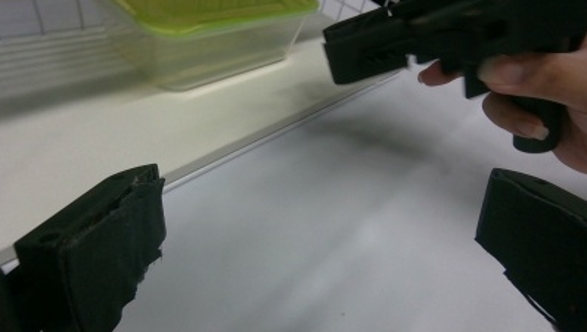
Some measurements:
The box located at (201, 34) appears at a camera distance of 184 millimeters.
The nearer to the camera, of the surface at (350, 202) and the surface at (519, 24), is the surface at (519, 24).
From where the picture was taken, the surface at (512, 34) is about 130 millimeters away.
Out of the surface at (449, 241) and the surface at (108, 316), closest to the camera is the surface at (108, 316).
